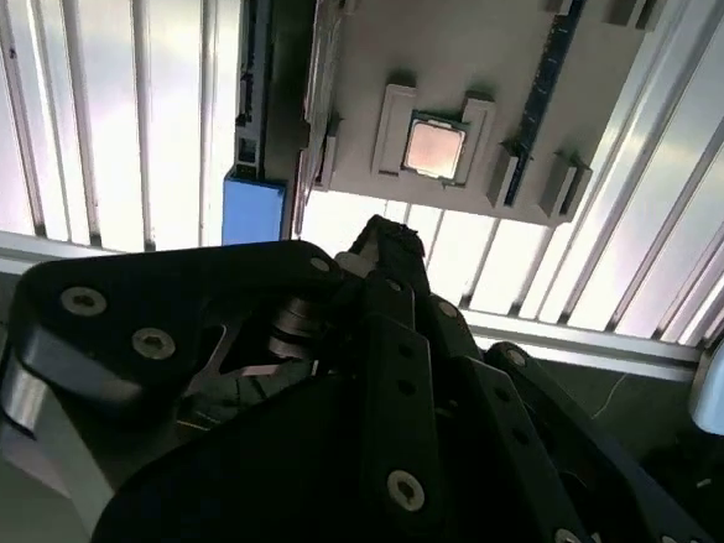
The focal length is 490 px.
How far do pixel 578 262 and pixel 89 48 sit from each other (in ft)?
1.16

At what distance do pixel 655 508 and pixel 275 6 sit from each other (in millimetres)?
151

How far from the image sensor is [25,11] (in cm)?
28.2

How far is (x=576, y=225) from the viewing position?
1.131 ft

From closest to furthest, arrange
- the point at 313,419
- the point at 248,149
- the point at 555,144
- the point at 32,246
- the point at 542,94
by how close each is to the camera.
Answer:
1. the point at 313,419
2. the point at 248,149
3. the point at 542,94
4. the point at 555,144
5. the point at 32,246

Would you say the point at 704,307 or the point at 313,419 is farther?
the point at 704,307

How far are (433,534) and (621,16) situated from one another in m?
0.29

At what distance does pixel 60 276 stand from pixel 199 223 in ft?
0.94

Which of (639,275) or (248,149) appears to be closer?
(248,149)

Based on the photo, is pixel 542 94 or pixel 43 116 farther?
pixel 43 116

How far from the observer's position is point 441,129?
0.965ft

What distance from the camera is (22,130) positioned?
31.9 centimetres

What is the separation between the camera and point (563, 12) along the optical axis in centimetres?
25.1

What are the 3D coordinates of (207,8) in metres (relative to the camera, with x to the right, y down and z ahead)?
(-0.088, -0.151, 0.279)

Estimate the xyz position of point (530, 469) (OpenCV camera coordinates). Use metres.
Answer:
(0.027, 0.031, 0.077)

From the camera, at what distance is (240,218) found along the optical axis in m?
0.17

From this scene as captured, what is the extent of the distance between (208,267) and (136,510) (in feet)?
0.15

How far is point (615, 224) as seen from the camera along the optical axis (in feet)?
1.13

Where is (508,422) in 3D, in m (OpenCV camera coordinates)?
(0.026, 0.027, 0.086)

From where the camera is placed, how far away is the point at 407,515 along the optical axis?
0.06 meters

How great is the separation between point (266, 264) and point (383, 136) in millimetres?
214

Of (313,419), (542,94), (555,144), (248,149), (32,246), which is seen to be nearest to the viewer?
(313,419)

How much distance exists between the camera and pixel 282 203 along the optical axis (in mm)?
166
